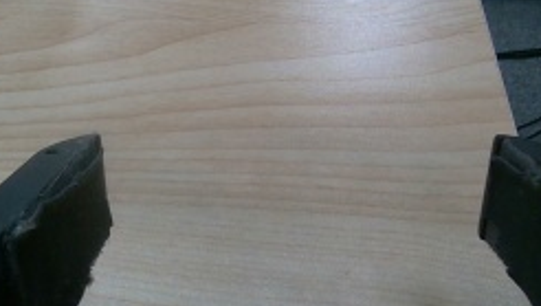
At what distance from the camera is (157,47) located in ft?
0.597

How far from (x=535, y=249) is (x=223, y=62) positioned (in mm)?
122

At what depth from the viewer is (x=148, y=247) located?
0.130m

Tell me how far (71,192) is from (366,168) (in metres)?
0.089

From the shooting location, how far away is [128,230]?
133 millimetres

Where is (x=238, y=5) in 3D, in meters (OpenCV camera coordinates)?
(-0.013, -0.062, 0.197)

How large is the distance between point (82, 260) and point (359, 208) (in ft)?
0.254

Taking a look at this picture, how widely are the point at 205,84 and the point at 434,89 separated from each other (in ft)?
0.258

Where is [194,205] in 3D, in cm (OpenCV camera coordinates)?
(-2.2, 1.5, 13.8)

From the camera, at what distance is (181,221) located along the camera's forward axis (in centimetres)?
13.4

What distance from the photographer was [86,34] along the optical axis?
18.9 centimetres

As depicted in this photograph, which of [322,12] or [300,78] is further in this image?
[322,12]

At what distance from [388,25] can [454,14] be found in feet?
0.089

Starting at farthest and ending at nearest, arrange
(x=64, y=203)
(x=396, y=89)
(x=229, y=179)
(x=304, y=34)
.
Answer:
(x=304, y=34), (x=396, y=89), (x=229, y=179), (x=64, y=203)

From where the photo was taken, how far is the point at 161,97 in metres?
0.165

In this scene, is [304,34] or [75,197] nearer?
[75,197]

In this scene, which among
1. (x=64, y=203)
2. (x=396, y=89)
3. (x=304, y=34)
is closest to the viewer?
(x=64, y=203)

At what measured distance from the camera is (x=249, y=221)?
0.438ft

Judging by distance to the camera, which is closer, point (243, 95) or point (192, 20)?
point (243, 95)

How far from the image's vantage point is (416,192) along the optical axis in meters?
0.137

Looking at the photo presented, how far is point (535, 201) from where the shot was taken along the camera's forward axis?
8.1 centimetres

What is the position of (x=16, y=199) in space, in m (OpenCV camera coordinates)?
(-0.038, 0.007, 0.071)

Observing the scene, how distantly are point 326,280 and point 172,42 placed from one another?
0.110m
